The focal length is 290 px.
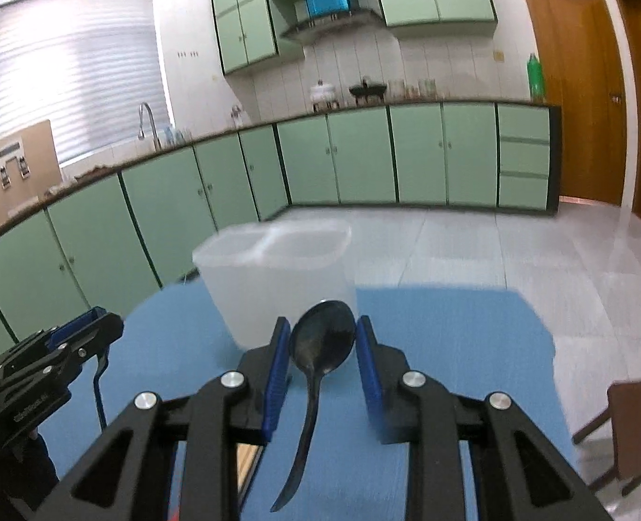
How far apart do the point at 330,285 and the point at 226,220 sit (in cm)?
169.0

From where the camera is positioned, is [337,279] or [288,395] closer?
[337,279]

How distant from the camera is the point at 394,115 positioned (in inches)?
66.64

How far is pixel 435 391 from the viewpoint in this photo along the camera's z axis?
7.7 centimetres

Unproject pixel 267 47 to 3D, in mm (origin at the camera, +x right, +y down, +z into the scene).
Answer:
(-433, -1728, 1860)

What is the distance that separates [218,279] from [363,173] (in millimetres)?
1920

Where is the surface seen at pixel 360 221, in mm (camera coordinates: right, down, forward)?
(271, -266, 1947)

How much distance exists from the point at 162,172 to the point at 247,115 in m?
1.490

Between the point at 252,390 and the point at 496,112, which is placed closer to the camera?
the point at 252,390

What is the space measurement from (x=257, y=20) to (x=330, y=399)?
265.0cm

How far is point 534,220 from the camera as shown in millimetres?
1519

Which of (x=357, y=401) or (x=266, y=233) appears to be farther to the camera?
(x=266, y=233)

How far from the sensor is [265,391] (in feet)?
0.273

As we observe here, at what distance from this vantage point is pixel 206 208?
5.293ft

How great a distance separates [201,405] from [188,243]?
1.645 metres

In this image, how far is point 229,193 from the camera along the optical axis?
1777 mm

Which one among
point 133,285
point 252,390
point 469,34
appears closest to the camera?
point 252,390

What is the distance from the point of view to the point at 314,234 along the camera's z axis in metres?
0.280

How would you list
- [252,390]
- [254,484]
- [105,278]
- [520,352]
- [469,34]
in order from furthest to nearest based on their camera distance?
[469,34] > [105,278] > [520,352] > [254,484] > [252,390]

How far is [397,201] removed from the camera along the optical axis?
79.15 inches

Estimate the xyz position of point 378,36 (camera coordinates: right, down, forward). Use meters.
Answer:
(0.472, -1.840, 1.823)

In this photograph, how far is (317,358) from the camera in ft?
0.390

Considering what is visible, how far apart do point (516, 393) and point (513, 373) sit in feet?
0.077
